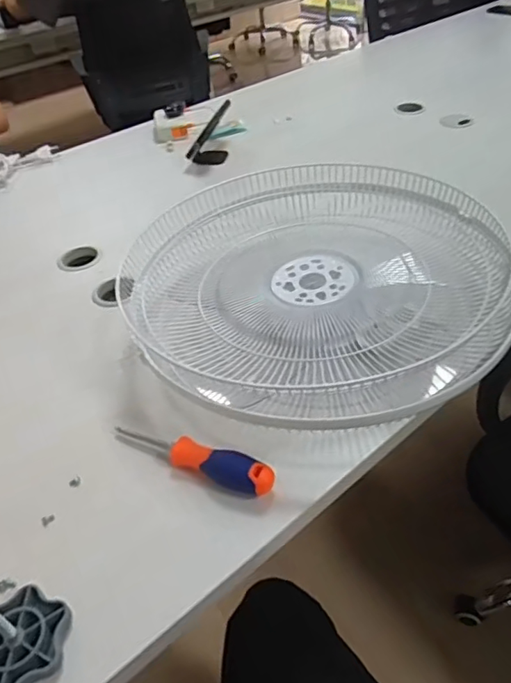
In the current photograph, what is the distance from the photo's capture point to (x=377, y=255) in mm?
711

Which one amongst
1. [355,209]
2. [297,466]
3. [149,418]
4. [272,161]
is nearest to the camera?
[297,466]

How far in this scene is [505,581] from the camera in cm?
113.5

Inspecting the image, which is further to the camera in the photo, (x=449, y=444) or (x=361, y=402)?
(x=449, y=444)

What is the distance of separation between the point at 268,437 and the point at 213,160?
722 mm

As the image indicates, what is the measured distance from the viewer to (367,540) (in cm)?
125.3

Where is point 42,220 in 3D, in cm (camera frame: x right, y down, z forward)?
(-40.7, -23.2, 105.9)

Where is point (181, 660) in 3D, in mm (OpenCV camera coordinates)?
(-142, 618, 1091)

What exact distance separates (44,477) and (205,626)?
71.9 centimetres

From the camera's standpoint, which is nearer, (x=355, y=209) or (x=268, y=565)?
(x=355, y=209)

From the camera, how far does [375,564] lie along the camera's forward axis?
4.036 feet

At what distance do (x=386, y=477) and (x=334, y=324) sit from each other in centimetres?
75.3

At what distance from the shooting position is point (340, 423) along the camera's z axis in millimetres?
487

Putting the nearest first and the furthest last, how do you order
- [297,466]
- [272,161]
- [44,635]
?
[44,635], [297,466], [272,161]

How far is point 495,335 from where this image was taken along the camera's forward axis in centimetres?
59.1

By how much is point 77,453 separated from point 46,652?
19.4 centimetres

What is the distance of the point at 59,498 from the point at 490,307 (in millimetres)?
471

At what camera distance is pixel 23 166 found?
1182 millimetres

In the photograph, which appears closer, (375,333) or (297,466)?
(297,466)

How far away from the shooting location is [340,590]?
122.6 centimetres

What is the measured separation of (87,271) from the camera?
0.85 m

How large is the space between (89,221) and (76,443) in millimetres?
565

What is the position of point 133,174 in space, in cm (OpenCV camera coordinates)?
(-25.2, -34.6, 113.2)
